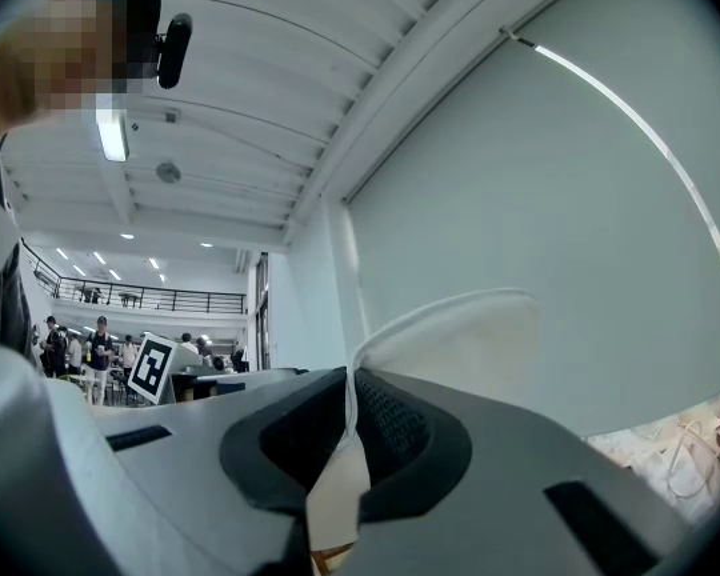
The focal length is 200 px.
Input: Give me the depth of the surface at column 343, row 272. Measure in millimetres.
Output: 1416 millimetres
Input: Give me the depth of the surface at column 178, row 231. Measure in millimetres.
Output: 1663 millimetres
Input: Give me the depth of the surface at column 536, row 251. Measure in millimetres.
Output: 598 millimetres
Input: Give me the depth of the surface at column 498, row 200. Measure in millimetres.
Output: 709 millimetres
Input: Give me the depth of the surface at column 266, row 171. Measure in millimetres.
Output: 1549 millimetres
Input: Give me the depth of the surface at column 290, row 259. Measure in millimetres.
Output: 2312 millimetres
